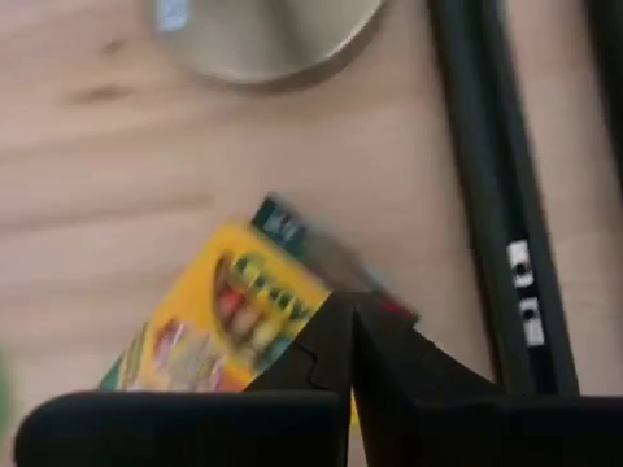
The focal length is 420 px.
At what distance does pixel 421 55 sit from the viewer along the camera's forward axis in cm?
15.8

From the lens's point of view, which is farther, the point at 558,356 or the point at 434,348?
the point at 558,356

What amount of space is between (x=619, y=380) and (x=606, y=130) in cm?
8.5

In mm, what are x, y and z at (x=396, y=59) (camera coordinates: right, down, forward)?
(32, -66, 159)

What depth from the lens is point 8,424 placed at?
0.17 meters

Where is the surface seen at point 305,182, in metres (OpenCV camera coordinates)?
(-0.002, -0.019, 0.160)

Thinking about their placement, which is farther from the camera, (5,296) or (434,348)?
(5,296)

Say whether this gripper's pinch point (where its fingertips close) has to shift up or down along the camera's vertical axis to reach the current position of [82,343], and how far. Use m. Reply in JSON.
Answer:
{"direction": "down", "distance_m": 0.024}

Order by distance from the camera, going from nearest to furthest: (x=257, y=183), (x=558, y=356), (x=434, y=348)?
(x=434, y=348) < (x=558, y=356) < (x=257, y=183)

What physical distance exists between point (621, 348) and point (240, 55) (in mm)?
163

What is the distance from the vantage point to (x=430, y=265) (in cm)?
15.3

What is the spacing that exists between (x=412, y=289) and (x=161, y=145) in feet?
0.37

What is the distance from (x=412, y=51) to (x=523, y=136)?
0.05 meters

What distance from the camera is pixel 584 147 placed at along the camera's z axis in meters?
0.14

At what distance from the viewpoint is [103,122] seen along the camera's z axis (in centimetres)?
17.1

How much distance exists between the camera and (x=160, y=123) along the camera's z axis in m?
0.17

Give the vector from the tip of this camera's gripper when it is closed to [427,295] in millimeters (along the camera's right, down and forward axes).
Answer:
(31, 3, 44)

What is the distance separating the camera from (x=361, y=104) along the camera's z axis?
0.523ft

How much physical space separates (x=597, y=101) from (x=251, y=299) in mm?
137

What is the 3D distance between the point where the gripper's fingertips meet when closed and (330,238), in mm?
51

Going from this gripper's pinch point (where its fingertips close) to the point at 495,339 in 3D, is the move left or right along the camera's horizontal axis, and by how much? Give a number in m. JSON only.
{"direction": "right", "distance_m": 0.051}

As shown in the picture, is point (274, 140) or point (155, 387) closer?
point (155, 387)

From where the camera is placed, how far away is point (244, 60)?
0.487ft

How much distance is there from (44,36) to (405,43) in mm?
149

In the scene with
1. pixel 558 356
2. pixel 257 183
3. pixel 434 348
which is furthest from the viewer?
pixel 257 183

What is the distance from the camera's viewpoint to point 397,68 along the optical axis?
0.16 meters

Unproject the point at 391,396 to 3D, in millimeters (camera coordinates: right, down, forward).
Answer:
(13, 26, 68)
